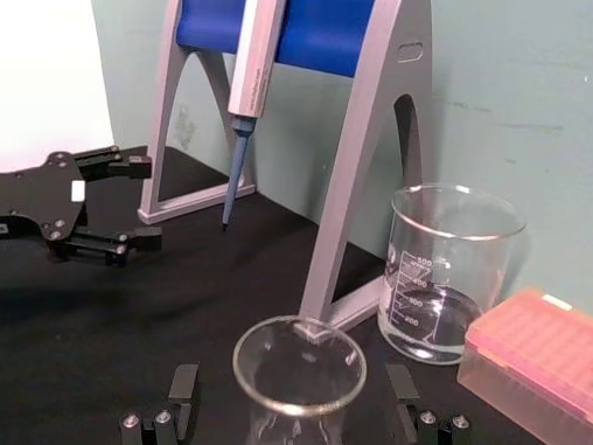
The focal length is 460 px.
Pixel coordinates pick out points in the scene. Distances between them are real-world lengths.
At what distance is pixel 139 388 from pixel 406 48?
30.1 centimetres

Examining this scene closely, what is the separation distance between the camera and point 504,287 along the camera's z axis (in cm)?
40.1

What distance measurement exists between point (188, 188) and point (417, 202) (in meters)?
0.373

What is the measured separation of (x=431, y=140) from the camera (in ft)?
1.238

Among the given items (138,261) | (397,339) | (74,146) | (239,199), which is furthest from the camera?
(74,146)

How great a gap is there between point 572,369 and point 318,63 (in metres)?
0.268

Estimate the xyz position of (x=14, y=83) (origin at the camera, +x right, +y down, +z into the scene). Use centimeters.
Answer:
(-56.0, -27.7, 88.3)

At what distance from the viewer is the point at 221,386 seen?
33.0 centimetres

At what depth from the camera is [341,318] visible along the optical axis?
385mm

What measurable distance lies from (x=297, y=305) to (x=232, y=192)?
11.8 centimetres

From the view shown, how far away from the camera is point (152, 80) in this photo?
31.89 inches

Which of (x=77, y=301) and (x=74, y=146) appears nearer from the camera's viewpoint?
(x=77, y=301)

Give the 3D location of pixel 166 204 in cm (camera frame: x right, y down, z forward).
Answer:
(-16.2, -2.2, 56.5)

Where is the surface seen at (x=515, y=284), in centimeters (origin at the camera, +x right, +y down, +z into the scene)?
(18.3, 5.2, 39.4)

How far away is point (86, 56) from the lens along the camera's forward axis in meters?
0.952

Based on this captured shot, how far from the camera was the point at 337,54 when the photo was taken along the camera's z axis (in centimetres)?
33.4

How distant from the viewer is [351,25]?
32.6 centimetres

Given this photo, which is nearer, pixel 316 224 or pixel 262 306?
pixel 262 306

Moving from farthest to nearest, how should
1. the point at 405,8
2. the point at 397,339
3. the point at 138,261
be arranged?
the point at 138,261 > the point at 397,339 > the point at 405,8

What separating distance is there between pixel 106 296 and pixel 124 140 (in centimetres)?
66.7

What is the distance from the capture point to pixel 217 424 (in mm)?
300

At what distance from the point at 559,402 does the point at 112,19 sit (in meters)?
0.924

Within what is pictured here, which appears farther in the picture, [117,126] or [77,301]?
[117,126]
